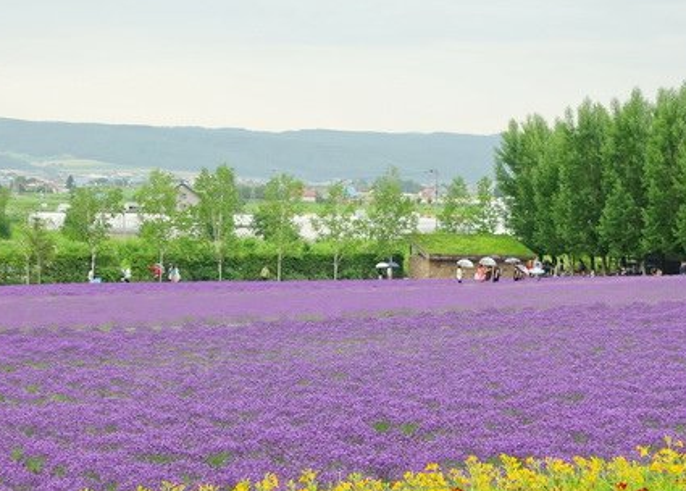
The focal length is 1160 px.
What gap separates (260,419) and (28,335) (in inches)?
773

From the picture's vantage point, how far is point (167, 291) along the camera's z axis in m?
68.3

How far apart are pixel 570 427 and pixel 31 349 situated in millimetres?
19182

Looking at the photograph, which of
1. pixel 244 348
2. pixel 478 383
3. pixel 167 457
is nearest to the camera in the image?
pixel 167 457

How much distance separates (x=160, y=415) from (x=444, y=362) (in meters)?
9.64

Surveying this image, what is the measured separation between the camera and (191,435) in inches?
737

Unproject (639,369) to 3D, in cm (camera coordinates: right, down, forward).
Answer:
(667, 279, 2618)

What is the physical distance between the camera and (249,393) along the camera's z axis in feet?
77.7

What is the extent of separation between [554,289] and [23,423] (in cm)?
4151

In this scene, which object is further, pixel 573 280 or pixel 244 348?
pixel 573 280

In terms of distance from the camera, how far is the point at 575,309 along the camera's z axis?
141 feet

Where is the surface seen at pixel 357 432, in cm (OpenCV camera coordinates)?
(24, 304, 1870)

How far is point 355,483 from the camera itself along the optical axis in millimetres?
13550

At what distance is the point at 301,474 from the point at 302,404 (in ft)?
20.8

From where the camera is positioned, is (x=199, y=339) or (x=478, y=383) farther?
(x=199, y=339)

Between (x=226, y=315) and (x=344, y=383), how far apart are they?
21.6m

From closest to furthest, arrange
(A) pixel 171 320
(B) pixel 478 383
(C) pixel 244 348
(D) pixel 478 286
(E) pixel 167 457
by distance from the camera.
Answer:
(E) pixel 167 457, (B) pixel 478 383, (C) pixel 244 348, (A) pixel 171 320, (D) pixel 478 286

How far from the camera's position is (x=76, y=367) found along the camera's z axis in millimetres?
28945

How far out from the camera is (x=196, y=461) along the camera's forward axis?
1678 cm

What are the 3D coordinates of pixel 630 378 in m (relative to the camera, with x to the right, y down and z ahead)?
(6.07, 2.83, 24.63)

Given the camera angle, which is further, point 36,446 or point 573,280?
point 573,280

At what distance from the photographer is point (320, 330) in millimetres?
37967

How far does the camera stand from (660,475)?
13955mm
